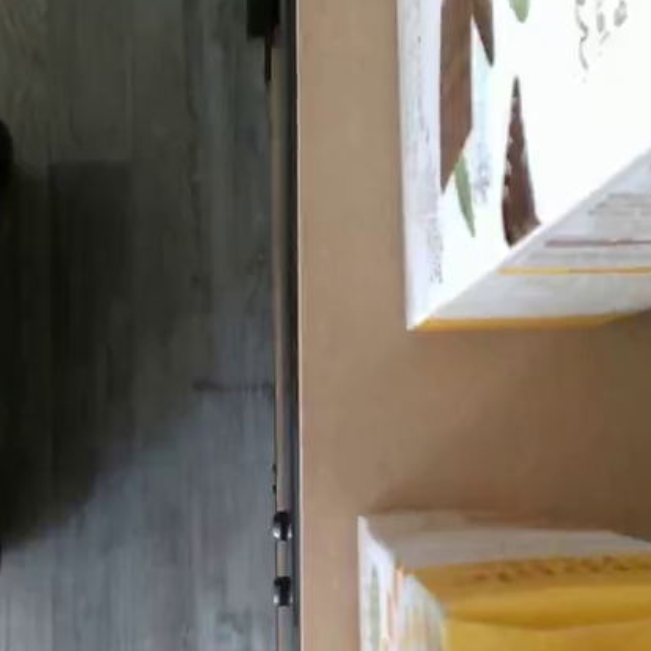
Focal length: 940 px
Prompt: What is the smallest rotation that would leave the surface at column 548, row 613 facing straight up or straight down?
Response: 59 deg.

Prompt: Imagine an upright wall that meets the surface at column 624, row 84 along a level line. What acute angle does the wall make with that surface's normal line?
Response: 89 deg.

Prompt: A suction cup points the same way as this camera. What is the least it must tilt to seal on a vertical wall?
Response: 82 deg.

